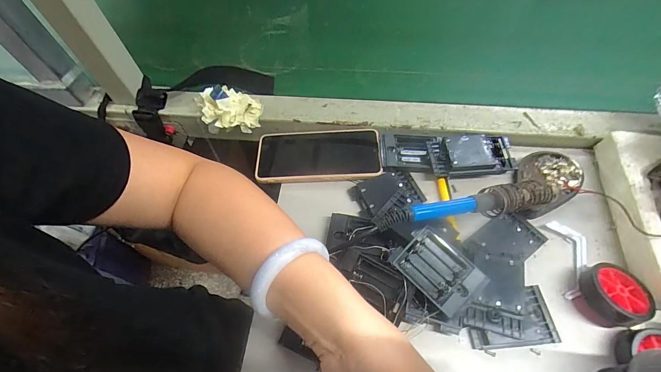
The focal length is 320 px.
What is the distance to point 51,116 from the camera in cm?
22.2

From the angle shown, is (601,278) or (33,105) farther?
(601,278)

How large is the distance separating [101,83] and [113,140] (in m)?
0.288

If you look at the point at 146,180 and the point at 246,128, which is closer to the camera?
the point at 146,180

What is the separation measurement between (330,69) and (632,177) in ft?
1.350

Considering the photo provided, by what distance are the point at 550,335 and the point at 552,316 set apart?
0.81 inches

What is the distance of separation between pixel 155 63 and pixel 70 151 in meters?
0.377

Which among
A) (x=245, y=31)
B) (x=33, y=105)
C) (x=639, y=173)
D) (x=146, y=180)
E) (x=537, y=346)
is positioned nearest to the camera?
(x=33, y=105)

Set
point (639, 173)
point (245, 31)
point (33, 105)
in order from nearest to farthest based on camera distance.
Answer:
point (33, 105) < point (639, 173) < point (245, 31)

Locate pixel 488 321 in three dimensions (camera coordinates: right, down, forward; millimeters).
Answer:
(151, 129, 301)

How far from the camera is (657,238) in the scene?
31.4cm

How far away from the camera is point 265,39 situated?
55.9 cm

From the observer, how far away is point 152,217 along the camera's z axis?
27.0cm

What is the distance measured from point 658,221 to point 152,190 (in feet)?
1.612

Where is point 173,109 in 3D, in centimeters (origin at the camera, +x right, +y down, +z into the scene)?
(-23.3, -11.3, 47.0)

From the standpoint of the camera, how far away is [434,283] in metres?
0.314

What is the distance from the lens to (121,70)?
42.9cm

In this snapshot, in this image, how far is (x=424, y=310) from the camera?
312mm

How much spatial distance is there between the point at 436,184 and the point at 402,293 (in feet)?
0.507

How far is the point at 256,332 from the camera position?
1.037 feet

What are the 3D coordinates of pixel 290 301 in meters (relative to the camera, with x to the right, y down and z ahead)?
(-0.028, 0.081, 0.221)

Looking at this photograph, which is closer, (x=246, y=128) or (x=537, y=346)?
(x=537, y=346)

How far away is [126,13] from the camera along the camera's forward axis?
81.2cm
